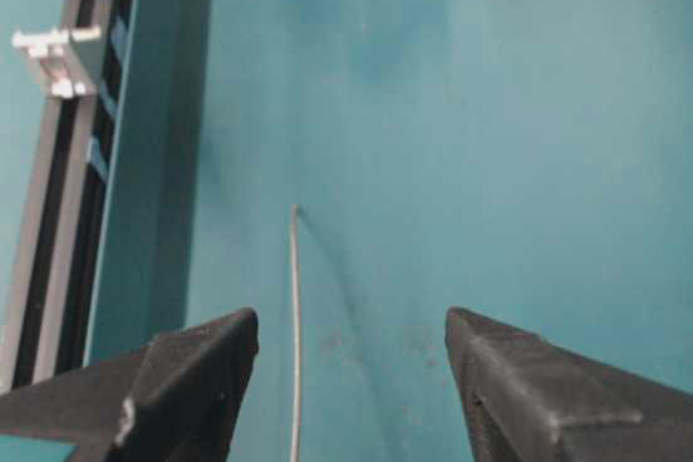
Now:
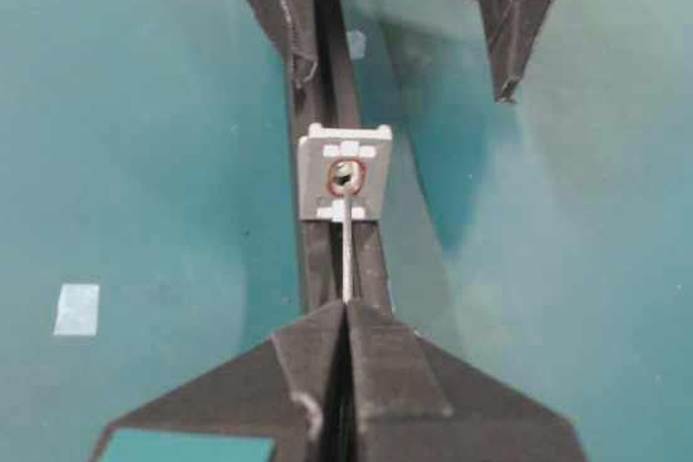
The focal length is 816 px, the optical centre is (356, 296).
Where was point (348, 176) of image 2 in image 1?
[55, 65]
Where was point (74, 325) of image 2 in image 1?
out of view
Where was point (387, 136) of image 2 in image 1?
[65, 38]
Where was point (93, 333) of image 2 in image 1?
out of view
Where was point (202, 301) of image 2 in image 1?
[21, 148]
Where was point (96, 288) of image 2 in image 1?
out of view
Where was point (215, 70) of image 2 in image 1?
out of view
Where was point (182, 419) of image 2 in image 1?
on the gripper
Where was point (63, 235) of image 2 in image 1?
out of view
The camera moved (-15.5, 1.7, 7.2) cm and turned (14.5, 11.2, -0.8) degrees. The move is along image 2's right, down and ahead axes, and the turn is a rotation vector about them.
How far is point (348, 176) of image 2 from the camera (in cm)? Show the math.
Match in image 1: (55, 65)
Lens distortion: small
With the camera's turn undone = (55, 65) rotated by (-14.5, -11.2, 0.8) degrees = (-124, 261)
Disparity in x = -124 - 348 = -472 px
Pixels from centre = -124 - 356 = -480 px
Depth = (focal length * move right - pixels from centre * move ahead) / disparity = (816 * (-15.5) - (-480) * 7.2) / (-472) = (-12648 - (-3456)) / (-472) = -9192 / (-472) = 19.5 cm
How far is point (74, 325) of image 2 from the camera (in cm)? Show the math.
Match in image 1: out of view, so can't triangulate
Depth ≈ 22.3 cm
